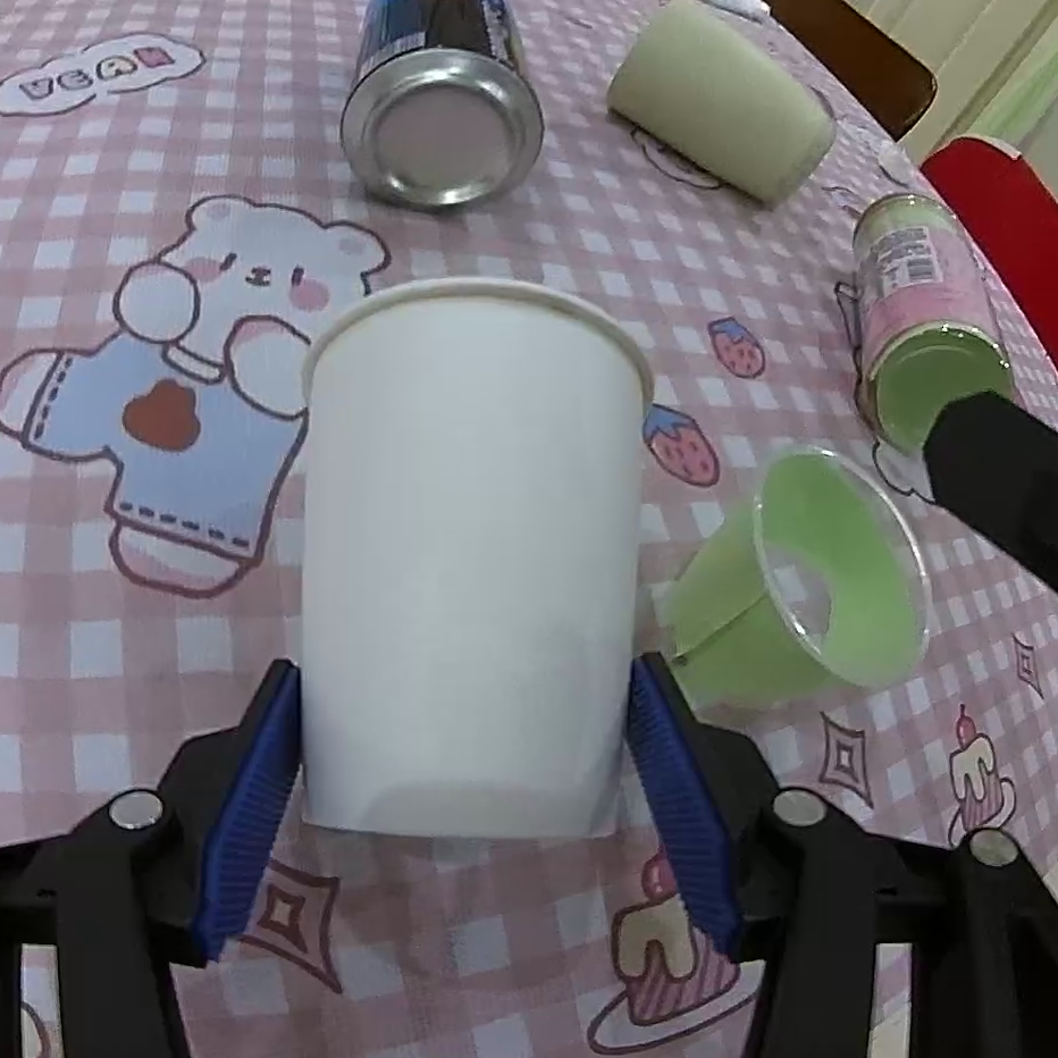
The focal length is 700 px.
### Going by the picture, should the pale green cup near <806, 594> be shifted right or left to make it less off-centre?
left

### Which piece, left or right, would the pale green cup near <806, 594> land in if the picture were sliced top to bottom at a point between the pale green cup near <806, 594> and the white paper cup near <471, 455>?
right

